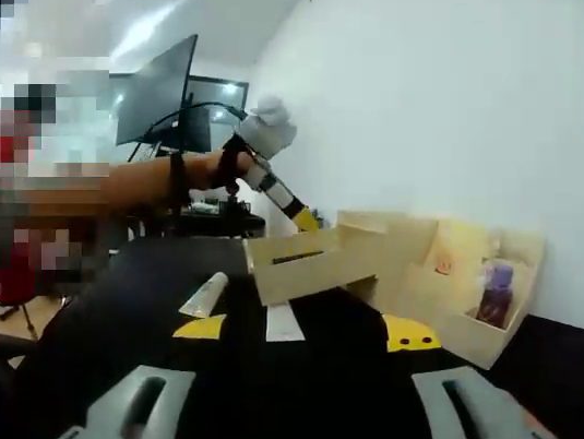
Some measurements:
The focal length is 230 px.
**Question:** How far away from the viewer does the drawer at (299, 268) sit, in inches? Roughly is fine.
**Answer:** Close to 11 in.

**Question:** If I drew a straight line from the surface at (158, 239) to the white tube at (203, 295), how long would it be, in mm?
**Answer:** Around 464 mm, point to point.

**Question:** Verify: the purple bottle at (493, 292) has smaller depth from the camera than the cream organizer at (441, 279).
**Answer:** yes

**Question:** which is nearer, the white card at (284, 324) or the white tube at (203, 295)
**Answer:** The white card sits closer.

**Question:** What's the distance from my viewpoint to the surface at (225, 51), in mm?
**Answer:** Looks like 1850 mm.

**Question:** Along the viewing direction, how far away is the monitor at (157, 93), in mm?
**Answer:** Depth: 657 mm.

